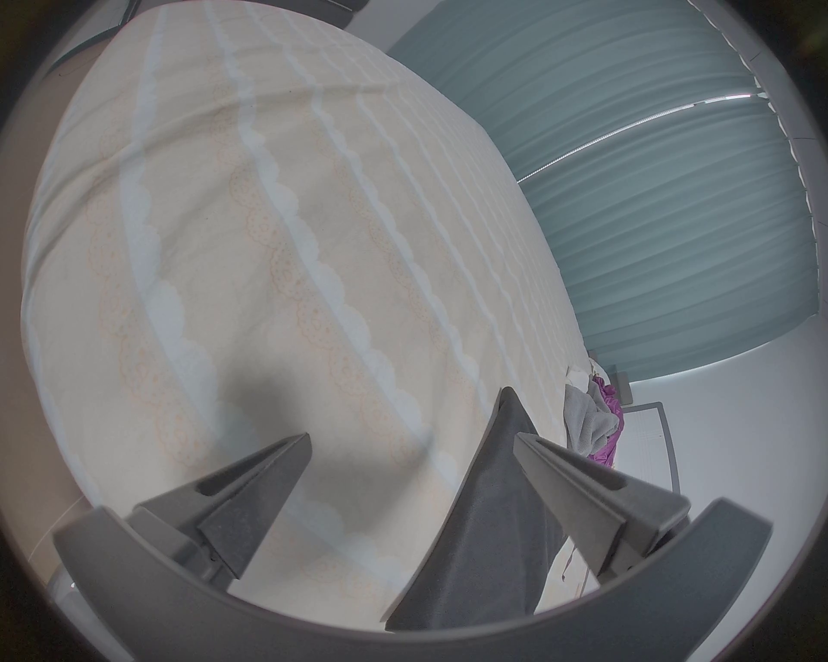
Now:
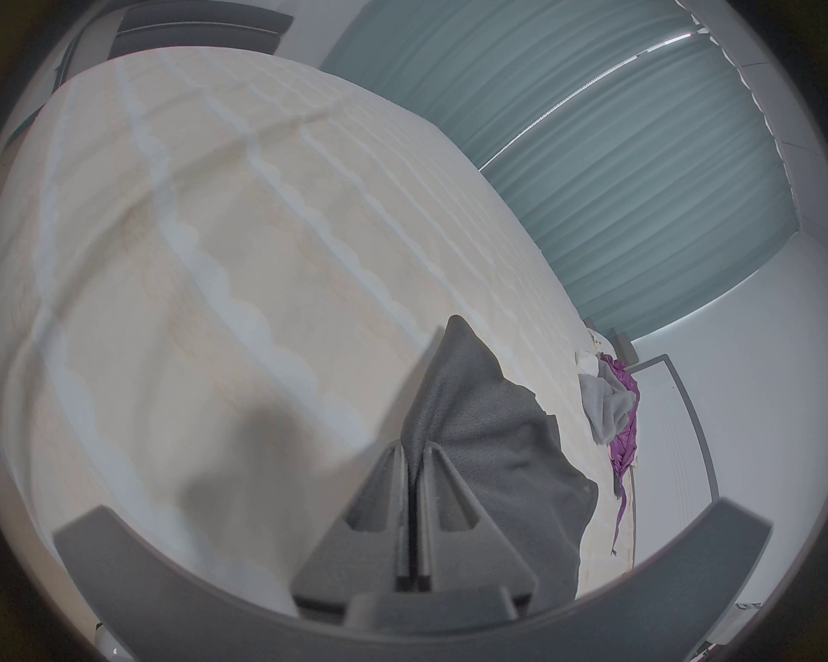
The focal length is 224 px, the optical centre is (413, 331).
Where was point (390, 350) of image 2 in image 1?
[385, 263]
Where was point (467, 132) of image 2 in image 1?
[513, 143]
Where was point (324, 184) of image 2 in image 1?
[366, 139]
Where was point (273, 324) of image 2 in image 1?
[301, 208]
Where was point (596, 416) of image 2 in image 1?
[574, 428]
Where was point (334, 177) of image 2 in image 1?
[375, 137]
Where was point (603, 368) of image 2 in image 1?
[593, 388]
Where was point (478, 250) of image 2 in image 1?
[490, 235]
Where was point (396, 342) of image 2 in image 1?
[392, 260]
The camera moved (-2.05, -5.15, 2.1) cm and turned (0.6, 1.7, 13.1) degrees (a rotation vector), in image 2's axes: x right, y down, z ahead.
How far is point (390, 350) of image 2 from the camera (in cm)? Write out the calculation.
In image 1: (385, 263)
Lens distortion: small
With the camera's turn undone = (385, 263) rotated by (-0.6, -1.7, -13.1) degrees = (364, 274)
Shift in y = 274 - 350 = -76 px
Pixels from centre = 274 - 331 = -57 px
Depth = (focal length · move down - pixels from centre · move ahead) / shift = (224 · (-5.15) - (-57) · 2.1) / (-76) = (-1153.6 - (-119.7)) / (-76) = -1033.9 / (-76) = 13.6 cm
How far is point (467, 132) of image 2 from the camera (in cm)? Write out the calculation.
In image 1: (513, 143)
Lens distortion: too large to triangulate
Depth ≈ 110.7 cm
